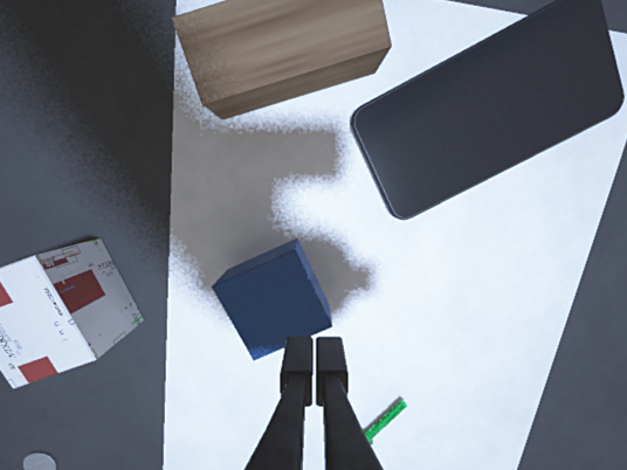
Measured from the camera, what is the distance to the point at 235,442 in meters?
0.21

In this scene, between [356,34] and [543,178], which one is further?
[543,178]

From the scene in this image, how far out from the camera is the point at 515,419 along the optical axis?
0.697ft

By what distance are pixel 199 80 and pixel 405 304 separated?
0.584ft

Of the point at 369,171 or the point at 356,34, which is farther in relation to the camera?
the point at 369,171

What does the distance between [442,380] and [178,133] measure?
24.7cm

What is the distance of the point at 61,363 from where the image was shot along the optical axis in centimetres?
14.9

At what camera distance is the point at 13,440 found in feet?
0.69

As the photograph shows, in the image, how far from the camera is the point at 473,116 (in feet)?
0.54

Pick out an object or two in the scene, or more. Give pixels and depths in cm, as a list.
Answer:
- phone (491, 105): 16.4 cm
- block (274, 299): 15.6 cm
- coin (40, 464): 21.0 cm
- bolt (385, 421): 20.2 cm
- box (48, 311): 14.3 cm

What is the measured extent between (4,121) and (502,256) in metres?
0.32

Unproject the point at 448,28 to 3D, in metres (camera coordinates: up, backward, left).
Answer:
(0.119, -0.164, -0.079)

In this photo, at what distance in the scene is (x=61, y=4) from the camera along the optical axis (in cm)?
16.1

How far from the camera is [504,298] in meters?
0.20

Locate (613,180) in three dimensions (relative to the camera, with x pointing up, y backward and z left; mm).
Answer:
(36, -181, -197)

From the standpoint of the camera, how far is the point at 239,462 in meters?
0.21

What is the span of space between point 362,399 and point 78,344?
181 millimetres

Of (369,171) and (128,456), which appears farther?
(128,456)
